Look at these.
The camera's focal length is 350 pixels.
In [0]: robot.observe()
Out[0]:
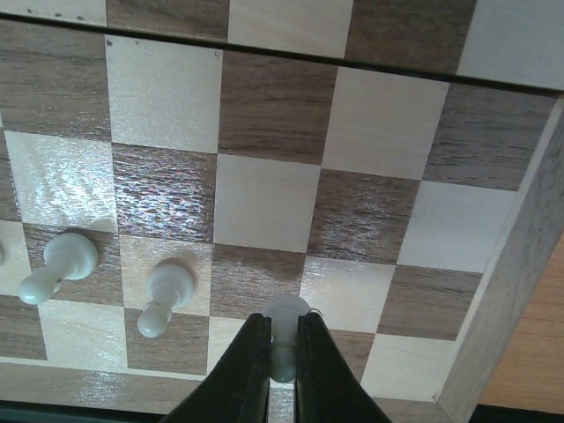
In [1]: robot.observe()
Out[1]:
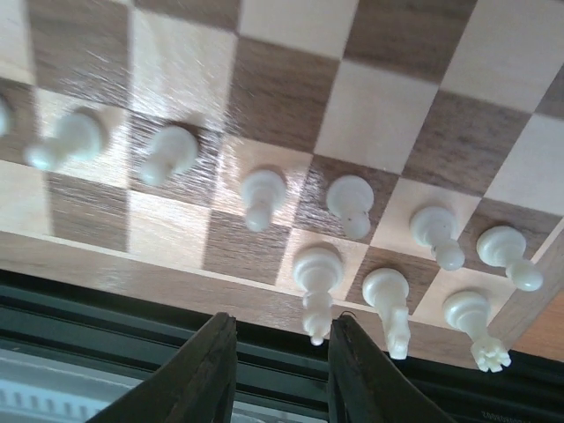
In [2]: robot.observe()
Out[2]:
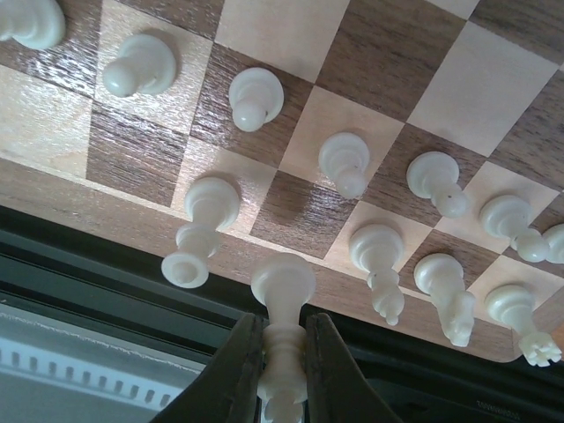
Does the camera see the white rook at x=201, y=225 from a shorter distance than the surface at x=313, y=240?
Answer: Yes.
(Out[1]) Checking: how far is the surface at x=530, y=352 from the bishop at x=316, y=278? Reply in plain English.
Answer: Around 15 centimeters, point to point.
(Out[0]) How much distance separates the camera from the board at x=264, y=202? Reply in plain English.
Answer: 11 centimeters, roughly.
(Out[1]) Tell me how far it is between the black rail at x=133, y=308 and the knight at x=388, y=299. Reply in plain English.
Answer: It's about 15 centimeters.
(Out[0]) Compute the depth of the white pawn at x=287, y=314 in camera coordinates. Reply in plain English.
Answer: Its depth is about 10 centimeters.
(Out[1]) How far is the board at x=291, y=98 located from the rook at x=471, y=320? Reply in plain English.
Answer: 11 centimeters or so.
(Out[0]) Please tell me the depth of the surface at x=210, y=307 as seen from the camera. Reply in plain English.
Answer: The surface at x=210, y=307 sits about 12 centimeters away.
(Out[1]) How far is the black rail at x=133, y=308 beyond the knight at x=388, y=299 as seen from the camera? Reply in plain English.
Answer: The black rail at x=133, y=308 is farther by 7 centimeters.
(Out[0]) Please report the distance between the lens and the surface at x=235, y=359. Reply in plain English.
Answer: It's about 7 centimeters away.
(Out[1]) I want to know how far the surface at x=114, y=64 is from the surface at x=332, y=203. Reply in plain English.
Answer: Close to 8 centimeters.
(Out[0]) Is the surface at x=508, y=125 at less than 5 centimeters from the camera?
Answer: No.
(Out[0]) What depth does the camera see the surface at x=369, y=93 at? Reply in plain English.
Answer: Somewhere near 9 centimeters.
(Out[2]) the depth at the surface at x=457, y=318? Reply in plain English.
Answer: 11 centimeters from the camera.
